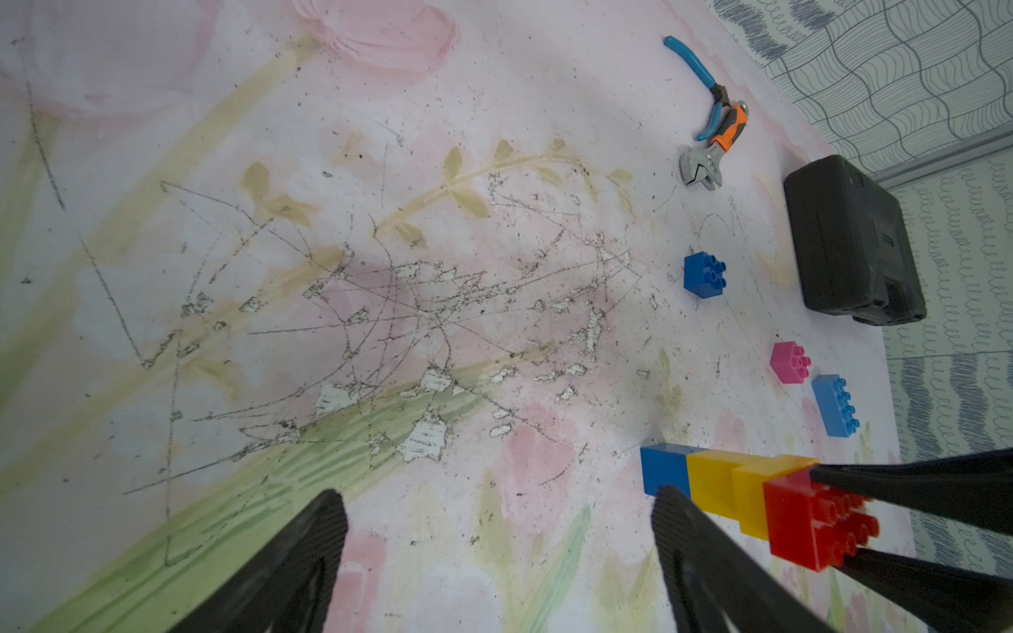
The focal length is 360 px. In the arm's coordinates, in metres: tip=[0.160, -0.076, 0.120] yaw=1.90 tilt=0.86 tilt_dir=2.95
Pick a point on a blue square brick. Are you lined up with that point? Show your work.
Blue square brick: at (705, 282)
Going straight down, the gripper lands at: (395, 457)
Gap right in the picture: about 0.271 m
Gap up in the picture: about 0.127 m
Picture right, in the arm's axes = (cos(yaw), sin(yaw)) = (cos(1.90), sin(1.90)) = (-0.323, 0.946)
Picture up, in the arm's axes = (-sin(yaw), cos(yaw)) = (-0.946, -0.323)
Move = gap right * picture right + gap up * picture up = 0.271 * (-0.323, 0.946) + 0.127 * (-0.946, -0.323) = (-0.208, 0.215) m
Target = tip + move = (0.160, -0.076) + (-0.208, 0.215) = (-0.048, 0.139) m
Distance to move = sqrt((-0.208)^2 + 0.215^2) = 0.299 m
Lined up (within 0.02 m)? 0.299 >= 0.02, so no
